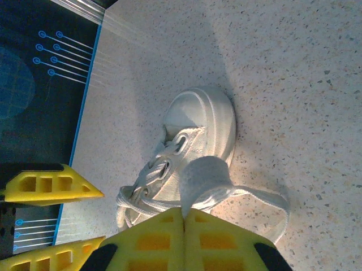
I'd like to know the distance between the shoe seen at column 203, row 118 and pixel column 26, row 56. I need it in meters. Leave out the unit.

0.595

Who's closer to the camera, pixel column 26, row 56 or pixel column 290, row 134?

pixel column 290, row 134

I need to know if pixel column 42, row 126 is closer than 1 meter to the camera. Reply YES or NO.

YES

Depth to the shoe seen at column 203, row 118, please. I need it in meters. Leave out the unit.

0.222

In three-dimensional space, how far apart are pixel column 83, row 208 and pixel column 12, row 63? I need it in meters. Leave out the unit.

0.414

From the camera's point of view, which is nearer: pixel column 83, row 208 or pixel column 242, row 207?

pixel column 242, row 207

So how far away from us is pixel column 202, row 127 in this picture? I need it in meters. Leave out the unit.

0.222

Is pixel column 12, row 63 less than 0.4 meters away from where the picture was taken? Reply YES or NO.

NO

